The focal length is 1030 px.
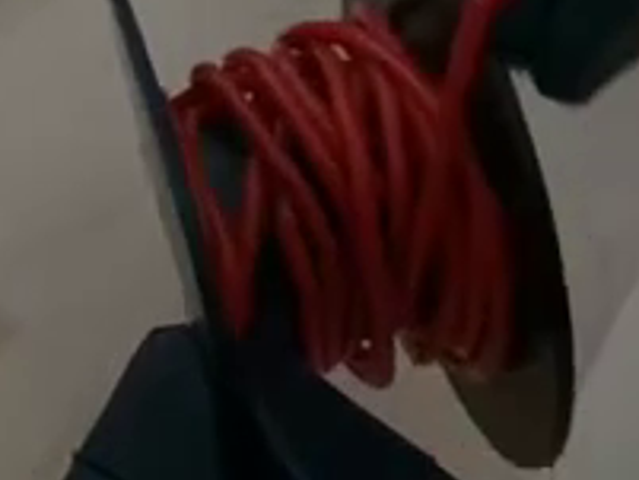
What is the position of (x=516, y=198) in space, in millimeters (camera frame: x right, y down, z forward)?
(19, -4, 107)

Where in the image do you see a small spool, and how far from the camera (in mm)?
(453, 201), 108 mm

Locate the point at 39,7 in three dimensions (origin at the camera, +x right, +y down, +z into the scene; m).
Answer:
(-0.056, -0.047, 0.200)

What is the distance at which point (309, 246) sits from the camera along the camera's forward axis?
0.11 meters

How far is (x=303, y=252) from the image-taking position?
0.350 feet

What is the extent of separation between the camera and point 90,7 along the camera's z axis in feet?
0.67

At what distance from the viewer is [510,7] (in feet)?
0.31

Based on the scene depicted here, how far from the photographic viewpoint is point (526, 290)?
4.36 inches

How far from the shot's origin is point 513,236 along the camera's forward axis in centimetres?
10.9

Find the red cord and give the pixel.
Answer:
(357, 201)

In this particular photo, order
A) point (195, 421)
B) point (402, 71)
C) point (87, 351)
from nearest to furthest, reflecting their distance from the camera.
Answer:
point (195, 421)
point (402, 71)
point (87, 351)

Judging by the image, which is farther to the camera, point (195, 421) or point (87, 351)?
point (87, 351)

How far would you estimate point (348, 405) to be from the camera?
8.9 cm

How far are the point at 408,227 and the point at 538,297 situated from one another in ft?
0.05

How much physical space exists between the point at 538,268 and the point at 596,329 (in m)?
0.09

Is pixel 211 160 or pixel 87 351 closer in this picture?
pixel 211 160

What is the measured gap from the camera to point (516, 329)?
0.11 metres

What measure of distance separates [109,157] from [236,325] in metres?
0.09
